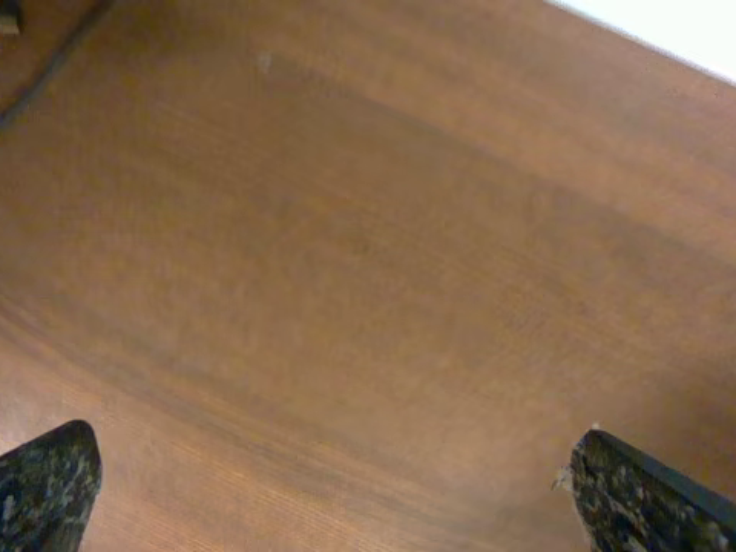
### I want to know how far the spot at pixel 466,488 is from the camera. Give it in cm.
32.8 cm.

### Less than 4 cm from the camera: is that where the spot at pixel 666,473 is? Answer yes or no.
No.

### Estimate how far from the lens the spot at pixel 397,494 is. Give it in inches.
12.7 in.

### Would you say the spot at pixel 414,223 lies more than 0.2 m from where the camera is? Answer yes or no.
Yes.

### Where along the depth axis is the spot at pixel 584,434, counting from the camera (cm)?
34.3 cm.

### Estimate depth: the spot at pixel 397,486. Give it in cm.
32.4 cm.

